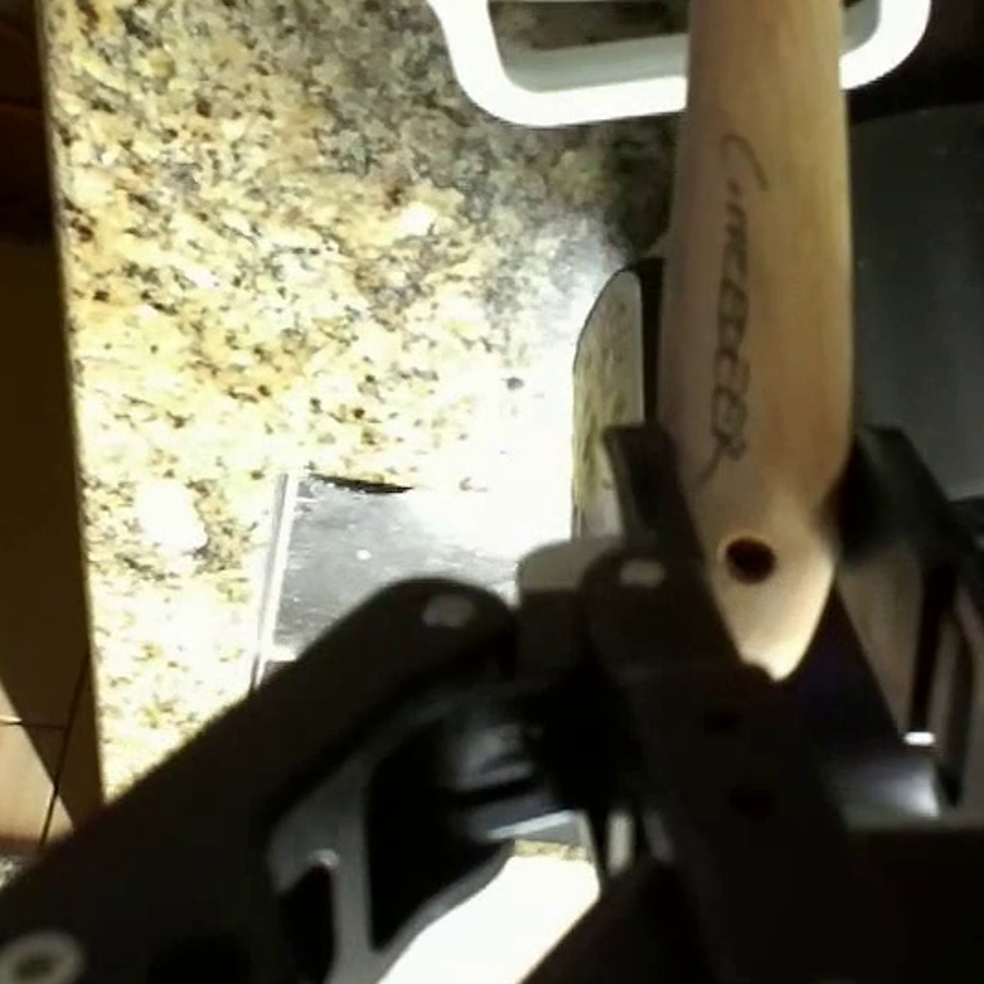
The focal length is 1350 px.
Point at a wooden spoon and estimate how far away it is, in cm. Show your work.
Pixel: (756, 282)
Edge pixels: (674, 202), (846, 202)
Size in pixels = 846 − 674 = 172 px
True size ≈ 2.1 cm
Depth = focal length × true size / size in pixels = 1350 × 2.1 / 172 = 16.5 cm
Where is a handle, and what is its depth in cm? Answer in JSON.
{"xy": [617, 80], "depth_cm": 23.6}
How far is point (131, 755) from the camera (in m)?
0.934
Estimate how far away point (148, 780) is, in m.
0.098
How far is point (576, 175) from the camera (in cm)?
48.2
